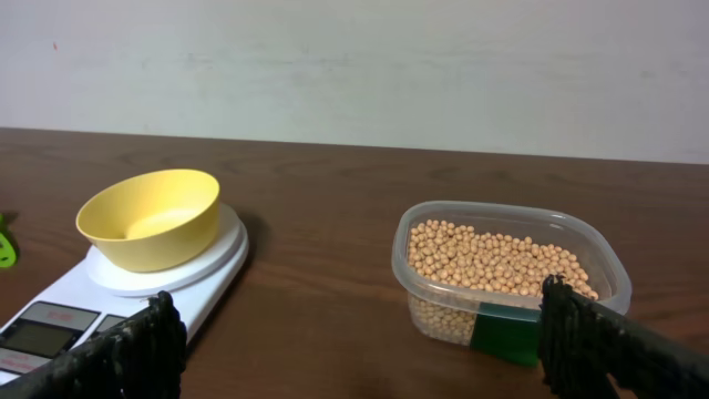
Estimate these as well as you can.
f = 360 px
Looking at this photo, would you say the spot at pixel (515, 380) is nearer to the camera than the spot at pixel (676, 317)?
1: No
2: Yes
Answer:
2
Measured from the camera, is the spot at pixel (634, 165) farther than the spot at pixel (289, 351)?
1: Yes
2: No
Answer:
1
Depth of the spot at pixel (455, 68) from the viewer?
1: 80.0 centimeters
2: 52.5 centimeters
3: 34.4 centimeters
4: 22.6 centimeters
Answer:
2
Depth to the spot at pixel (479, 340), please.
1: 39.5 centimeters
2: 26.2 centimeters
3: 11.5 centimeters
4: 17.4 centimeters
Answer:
2
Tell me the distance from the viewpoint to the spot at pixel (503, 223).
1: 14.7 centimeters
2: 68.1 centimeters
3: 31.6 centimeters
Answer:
3
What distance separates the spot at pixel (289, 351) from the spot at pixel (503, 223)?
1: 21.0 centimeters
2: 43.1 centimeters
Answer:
1
